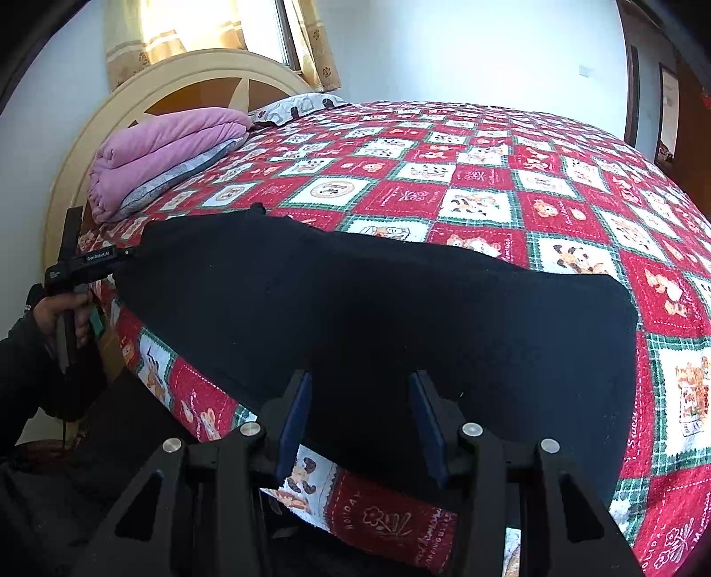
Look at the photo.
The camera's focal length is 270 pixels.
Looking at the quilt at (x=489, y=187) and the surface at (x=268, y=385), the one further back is the quilt at (x=489, y=187).
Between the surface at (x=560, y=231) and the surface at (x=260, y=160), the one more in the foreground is the surface at (x=560, y=231).
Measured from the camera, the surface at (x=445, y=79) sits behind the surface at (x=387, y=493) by 141.7 cm.
